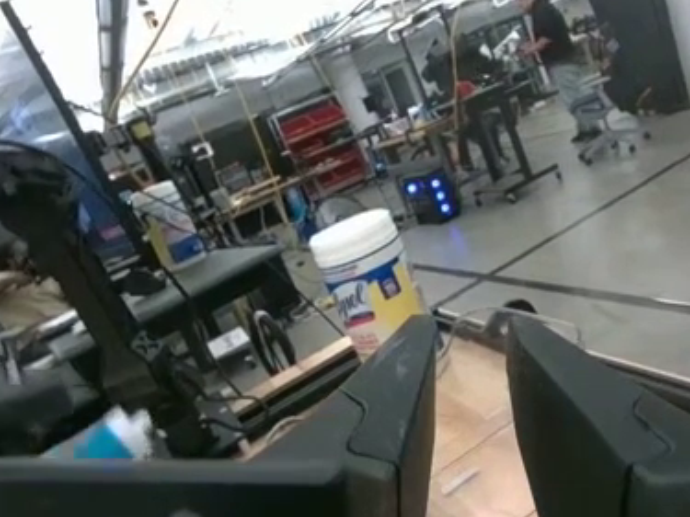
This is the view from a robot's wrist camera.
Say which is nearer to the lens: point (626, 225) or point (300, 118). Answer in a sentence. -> From the camera's viewpoint, the closer of point (626, 225) and point (300, 118) is point (626, 225).
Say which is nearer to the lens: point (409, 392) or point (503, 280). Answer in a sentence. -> From the camera's viewpoint, the closer of point (409, 392) and point (503, 280) is point (409, 392).
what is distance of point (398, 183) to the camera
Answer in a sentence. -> The distance between the camera and point (398, 183) comes out to 5.09 m.
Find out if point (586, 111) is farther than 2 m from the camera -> yes
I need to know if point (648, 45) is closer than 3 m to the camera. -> no
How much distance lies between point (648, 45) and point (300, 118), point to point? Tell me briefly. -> Straight-line distance, point (648, 45) to point (300, 118): 2.89 m.
